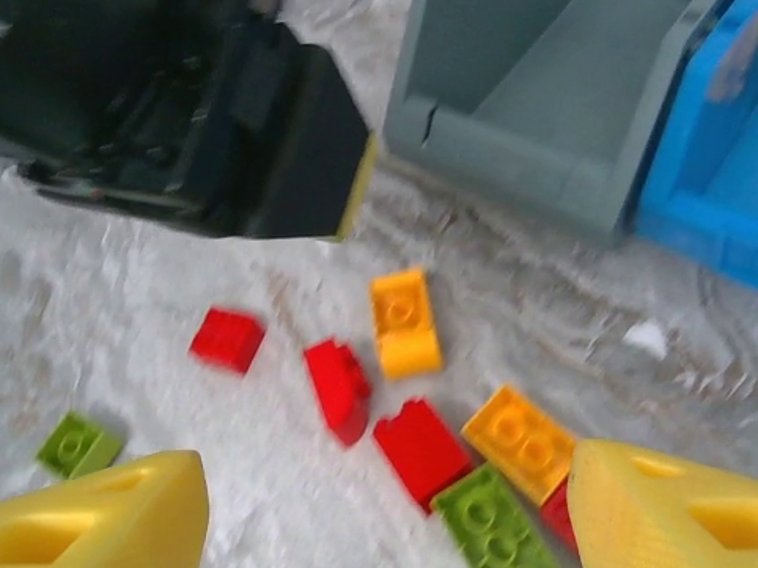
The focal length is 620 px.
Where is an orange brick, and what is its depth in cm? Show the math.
Position in the image: (406, 320)
Endpoints: (393, 274), (413, 375)
Span in pixels = √((413 − 393)² + (375 − 274)²) = 103 px
Real span ≈ 5.8 cm
Depth = focal length × real span ÷ span in pixels = 620 × 5.8 ÷ 103 = 34.9 cm
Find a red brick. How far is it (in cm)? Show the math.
Position in the image: (227, 339)
Endpoints: (202, 325), (255, 352)
Span in pixels = √((255 − 202)² + (352 − 325)²) = 59 px
Real span ≈ 3.5 cm
Depth = focal length × real span ÷ span in pixels = 620 × 3.5 ÷ 59 = 36.8 cm
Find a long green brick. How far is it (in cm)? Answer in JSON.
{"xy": [504, 548], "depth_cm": 25.8}
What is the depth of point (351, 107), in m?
0.185
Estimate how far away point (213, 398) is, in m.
0.356
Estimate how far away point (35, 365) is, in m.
0.404
